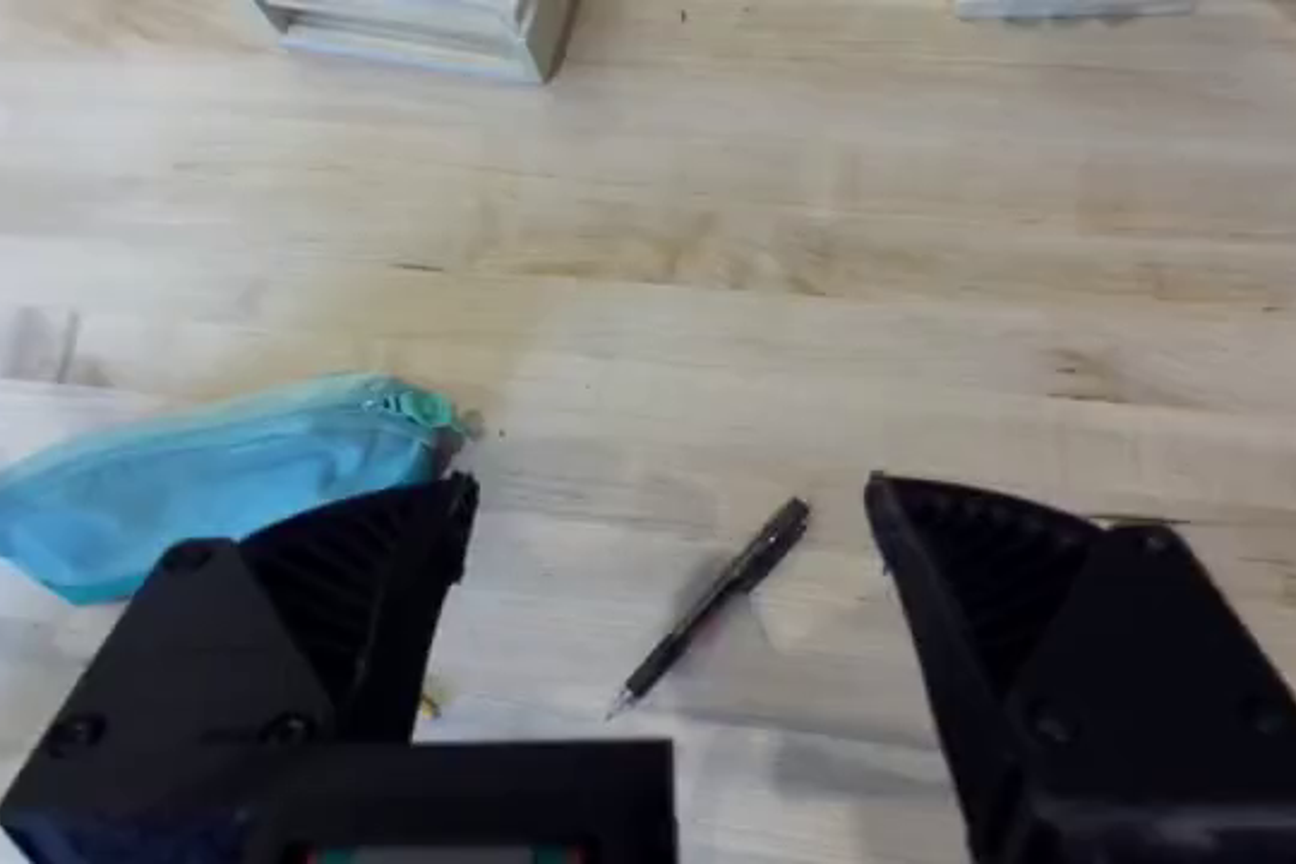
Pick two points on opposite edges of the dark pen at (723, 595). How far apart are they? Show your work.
Physical size: about 14.5 cm
Edges: (613, 716), (806, 505)
Size in pixels = sqrt((806 - 613)^2 + (716 - 505)^2) = 286 px
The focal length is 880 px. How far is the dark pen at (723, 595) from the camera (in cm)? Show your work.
Distance from the camera = focal length * physical size / size in pixels = 880 * 14.5 / 286 = 44.6 cm
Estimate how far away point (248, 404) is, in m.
0.43
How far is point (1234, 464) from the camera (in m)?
0.43
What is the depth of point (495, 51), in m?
0.53
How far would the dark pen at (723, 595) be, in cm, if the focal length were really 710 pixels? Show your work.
Distance from the camera = focal length * physical size / size in pixels = 710 * 14.5 / 286 = 36.0 cm
